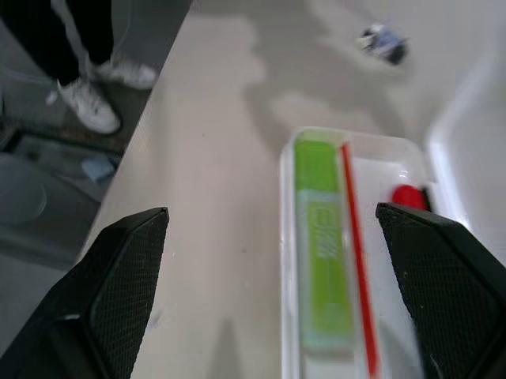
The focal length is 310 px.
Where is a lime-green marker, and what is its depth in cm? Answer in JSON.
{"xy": [326, 315], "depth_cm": 15.5}
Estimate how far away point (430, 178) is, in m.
0.195
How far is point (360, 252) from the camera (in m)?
0.176
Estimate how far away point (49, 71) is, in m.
0.917
